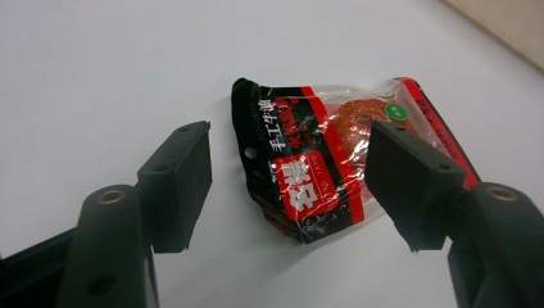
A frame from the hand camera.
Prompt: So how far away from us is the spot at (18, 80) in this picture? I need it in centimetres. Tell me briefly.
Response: 19.8 cm or so.

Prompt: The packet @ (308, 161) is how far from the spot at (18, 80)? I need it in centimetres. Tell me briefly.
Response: Around 21.4 cm.

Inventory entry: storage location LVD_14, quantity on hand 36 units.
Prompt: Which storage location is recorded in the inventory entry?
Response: The recorded storage location is LVD_14.

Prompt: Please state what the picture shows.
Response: The picture shows a sealed plastic packet with Chinese lettering lying on a flat surface between the two dark fingers of a gripper.

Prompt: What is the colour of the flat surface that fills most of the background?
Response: The surface is a pale greyish white.

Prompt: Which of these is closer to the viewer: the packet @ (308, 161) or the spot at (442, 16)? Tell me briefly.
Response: The packet @ (308, 161) is in front.

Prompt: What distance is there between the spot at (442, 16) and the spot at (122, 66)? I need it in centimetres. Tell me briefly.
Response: About 32.6 cm apart.

